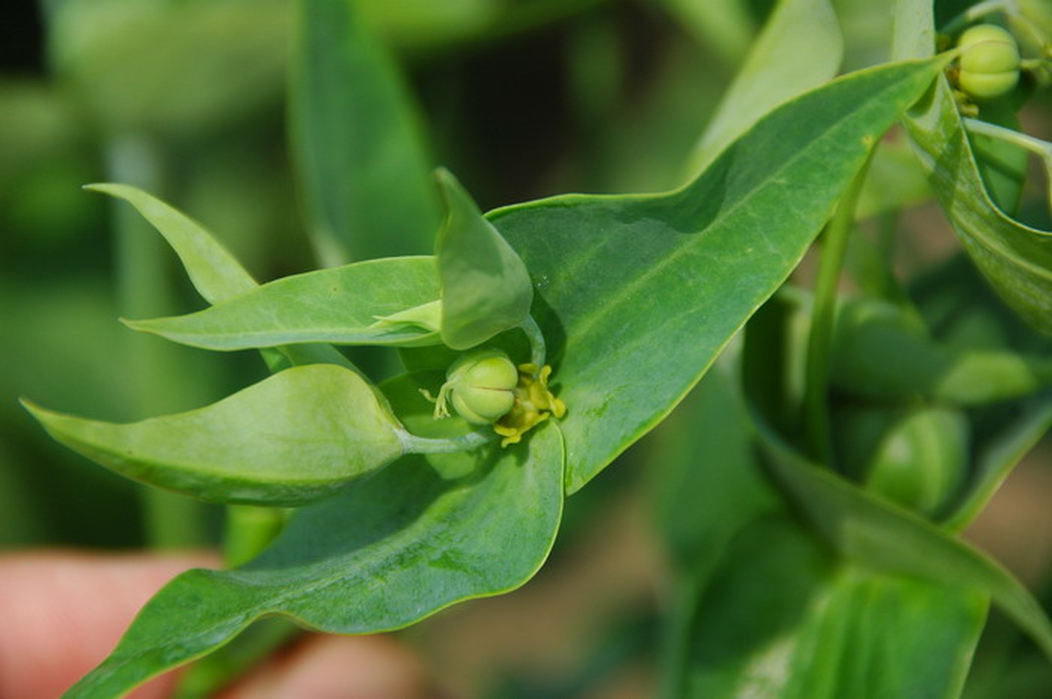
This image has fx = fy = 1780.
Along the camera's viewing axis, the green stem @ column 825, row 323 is seven inches out.
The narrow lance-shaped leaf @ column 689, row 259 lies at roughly six inches from the camera.
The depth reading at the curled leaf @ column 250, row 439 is six inches.
